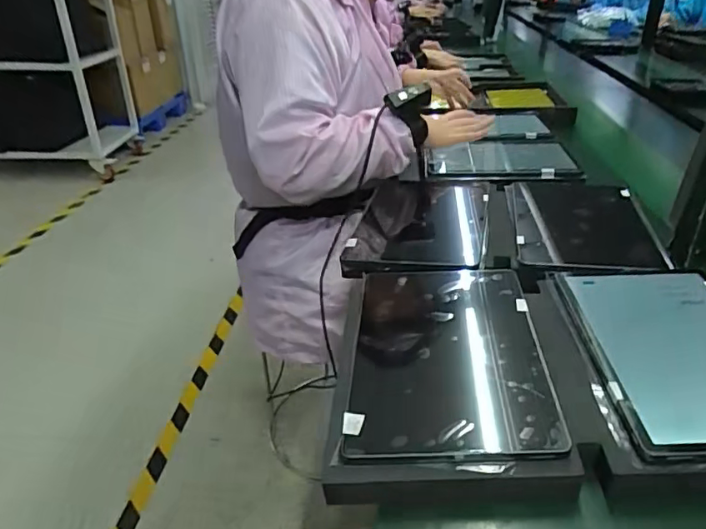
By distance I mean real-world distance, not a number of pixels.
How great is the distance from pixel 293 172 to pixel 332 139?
2.91 inches

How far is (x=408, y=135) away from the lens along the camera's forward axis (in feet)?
2.78

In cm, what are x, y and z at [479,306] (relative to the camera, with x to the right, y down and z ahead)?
(12.9, 4.3, 53.8)

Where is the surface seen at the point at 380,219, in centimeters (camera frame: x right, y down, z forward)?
(4.5, -7.0, 84.9)

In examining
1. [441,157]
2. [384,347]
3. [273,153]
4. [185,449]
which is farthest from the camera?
[185,449]

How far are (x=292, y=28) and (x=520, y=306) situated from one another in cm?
55.2

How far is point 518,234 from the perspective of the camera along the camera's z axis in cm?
66.7

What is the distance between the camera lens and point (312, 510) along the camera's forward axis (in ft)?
4.06

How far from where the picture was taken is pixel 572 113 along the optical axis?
47.76 inches

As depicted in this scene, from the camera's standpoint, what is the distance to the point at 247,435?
141.6 centimetres

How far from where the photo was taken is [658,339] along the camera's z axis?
0.52 metres

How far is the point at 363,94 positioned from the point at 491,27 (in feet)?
6.16

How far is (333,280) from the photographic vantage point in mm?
927

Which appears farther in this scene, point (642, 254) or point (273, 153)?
point (273, 153)

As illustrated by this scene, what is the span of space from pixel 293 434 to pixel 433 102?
869 mm

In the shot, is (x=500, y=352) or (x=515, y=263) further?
(x=515, y=263)

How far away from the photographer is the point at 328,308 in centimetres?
96.8

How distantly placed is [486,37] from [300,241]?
6.685 ft

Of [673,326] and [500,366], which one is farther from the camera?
[673,326]

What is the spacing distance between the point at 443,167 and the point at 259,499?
87.8 centimetres

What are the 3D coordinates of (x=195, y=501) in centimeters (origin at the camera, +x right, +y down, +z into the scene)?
(-36.7, 56.1, 131.6)

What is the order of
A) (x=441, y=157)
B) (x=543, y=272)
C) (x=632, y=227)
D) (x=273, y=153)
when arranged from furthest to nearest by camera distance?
(x=441, y=157), (x=273, y=153), (x=632, y=227), (x=543, y=272)

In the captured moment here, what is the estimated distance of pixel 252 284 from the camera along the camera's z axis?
1.04 m
